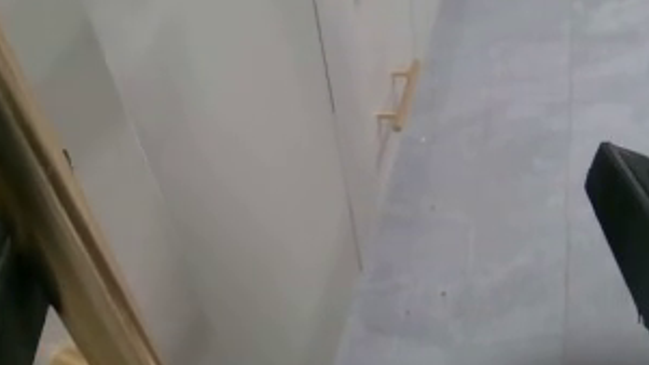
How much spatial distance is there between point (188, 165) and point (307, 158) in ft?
0.702

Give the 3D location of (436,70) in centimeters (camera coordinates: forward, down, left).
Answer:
(133.1, -21.1, -20.7)

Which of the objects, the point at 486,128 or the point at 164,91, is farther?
the point at 486,128

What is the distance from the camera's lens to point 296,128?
0.579m

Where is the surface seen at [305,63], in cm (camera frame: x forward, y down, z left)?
(59.5, -10.1, 1.8)

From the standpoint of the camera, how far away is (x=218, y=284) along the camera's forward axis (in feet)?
1.456

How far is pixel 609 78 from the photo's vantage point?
1.217 m

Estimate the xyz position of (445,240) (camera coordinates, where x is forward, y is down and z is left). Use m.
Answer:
(0.986, 0.082, -0.166)

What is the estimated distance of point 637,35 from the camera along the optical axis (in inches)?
51.45

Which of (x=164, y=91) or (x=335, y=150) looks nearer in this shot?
(x=164, y=91)

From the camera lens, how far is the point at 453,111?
1220 mm

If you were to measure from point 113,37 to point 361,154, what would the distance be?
0.485 meters

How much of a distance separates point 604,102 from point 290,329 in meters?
0.816

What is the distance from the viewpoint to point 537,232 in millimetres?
978

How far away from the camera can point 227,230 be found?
452mm

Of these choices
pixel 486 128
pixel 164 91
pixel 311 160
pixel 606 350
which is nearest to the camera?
pixel 164 91

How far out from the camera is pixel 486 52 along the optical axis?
4.419ft

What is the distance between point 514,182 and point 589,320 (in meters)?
0.268

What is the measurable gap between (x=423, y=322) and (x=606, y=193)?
0.779 meters

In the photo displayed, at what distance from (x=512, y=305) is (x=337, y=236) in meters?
0.309

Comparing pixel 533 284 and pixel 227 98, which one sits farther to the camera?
pixel 533 284

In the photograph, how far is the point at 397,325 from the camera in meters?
0.885

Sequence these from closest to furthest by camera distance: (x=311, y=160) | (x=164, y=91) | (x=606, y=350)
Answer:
1. (x=164, y=91)
2. (x=311, y=160)
3. (x=606, y=350)
